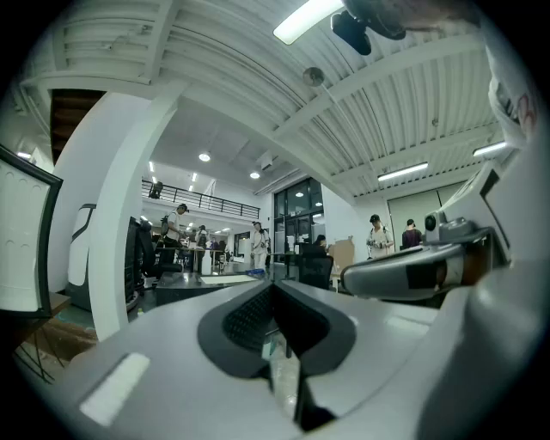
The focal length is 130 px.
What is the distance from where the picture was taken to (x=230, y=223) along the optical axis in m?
6.758

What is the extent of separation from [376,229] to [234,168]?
734.6 cm

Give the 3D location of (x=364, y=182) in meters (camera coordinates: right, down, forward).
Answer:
(2.539, -1.047, 3.153)

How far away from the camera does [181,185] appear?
259.34 inches

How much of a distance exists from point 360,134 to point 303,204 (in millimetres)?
4795

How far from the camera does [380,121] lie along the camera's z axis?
1.333 meters

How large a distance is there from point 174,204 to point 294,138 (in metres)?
5.742

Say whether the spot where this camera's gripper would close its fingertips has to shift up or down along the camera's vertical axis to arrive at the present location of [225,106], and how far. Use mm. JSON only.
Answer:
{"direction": "up", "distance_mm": 1441}

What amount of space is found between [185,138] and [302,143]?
5.844m

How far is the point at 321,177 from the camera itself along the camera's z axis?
8.690ft

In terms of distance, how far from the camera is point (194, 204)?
6012mm

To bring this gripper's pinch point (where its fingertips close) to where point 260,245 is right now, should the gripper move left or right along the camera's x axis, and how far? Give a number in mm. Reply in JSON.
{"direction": "left", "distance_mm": 378}

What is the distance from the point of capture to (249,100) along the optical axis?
1.283 metres

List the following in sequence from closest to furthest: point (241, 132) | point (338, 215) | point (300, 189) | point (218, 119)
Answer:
point (218, 119), point (241, 132), point (338, 215), point (300, 189)

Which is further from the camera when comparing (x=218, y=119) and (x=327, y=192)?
(x=327, y=192)

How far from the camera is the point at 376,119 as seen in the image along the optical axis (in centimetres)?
131.3

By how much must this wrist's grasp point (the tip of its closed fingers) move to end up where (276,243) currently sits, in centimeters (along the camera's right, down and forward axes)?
(8.6, 132.3, 722.3)

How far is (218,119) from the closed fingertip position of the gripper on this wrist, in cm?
190.5

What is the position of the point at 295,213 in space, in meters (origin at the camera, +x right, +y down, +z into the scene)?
(1.064, -0.317, 6.639)

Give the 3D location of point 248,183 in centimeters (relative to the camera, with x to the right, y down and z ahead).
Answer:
(-162.7, -228.4, 790.5)

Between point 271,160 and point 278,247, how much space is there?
455.2cm

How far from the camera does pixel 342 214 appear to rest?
4.511 m

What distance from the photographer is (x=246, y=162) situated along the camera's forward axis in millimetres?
6669

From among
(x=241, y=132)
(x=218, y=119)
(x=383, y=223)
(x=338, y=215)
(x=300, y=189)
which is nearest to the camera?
(x=218, y=119)

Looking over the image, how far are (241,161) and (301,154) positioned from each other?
17.615ft

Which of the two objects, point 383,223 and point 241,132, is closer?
point 241,132

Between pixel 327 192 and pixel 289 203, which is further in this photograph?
pixel 289 203
